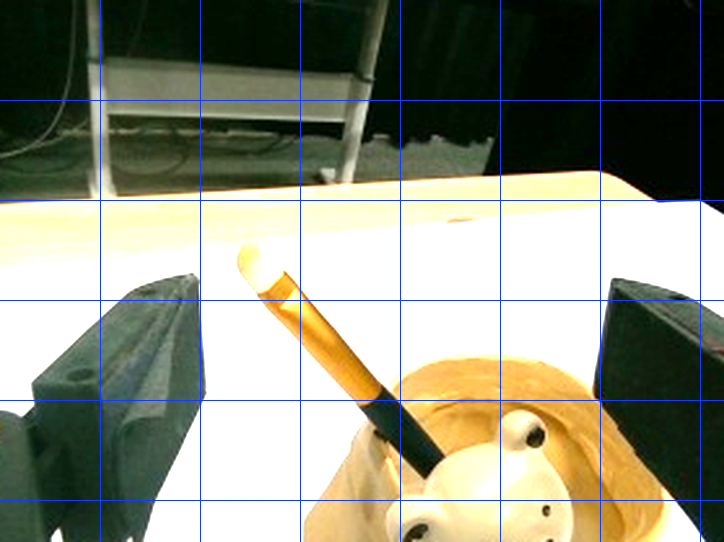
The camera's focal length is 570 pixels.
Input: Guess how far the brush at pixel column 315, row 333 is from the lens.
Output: 10.2 centimeters
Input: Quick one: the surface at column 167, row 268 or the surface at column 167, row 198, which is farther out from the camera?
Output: The surface at column 167, row 198
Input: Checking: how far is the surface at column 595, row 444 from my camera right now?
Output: 15.9 centimeters
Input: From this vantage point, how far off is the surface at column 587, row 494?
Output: 16.2 centimeters
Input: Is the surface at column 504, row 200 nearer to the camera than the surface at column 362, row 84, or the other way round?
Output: The surface at column 504, row 200
